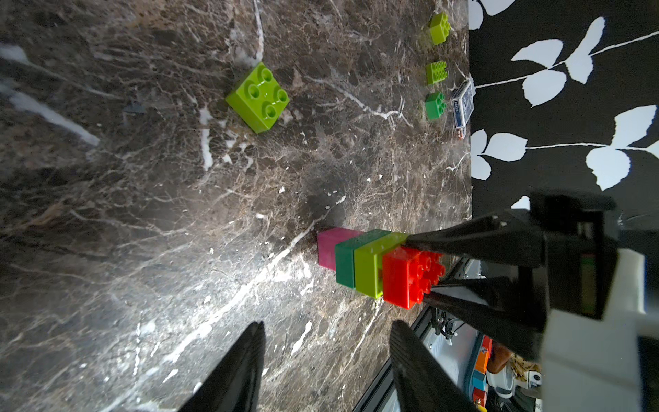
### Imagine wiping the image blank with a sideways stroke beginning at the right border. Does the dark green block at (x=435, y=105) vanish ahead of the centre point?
Yes

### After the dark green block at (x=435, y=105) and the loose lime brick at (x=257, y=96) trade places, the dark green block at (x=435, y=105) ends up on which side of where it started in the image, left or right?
Left

